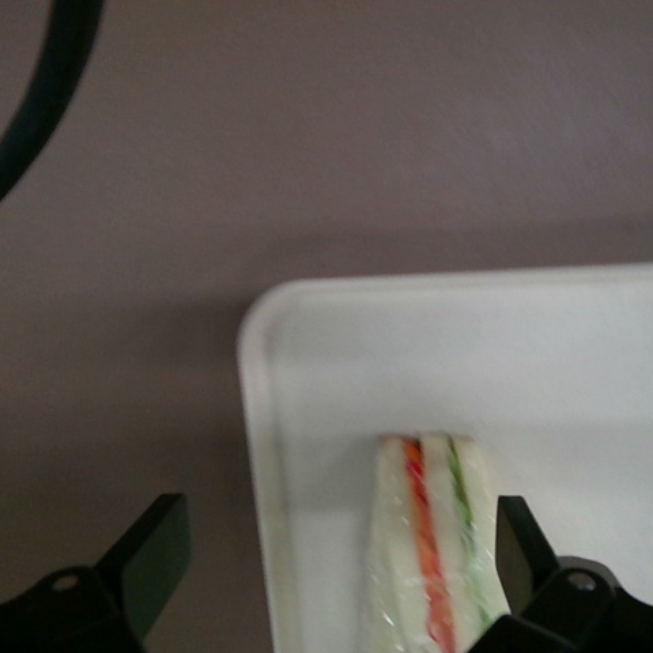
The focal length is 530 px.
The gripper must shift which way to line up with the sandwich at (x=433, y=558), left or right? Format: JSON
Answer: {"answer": "right"}
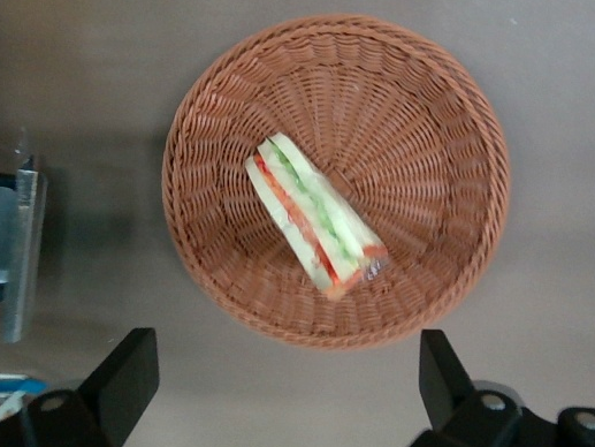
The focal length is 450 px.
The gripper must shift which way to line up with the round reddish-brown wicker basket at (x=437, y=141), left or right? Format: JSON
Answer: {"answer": "right"}
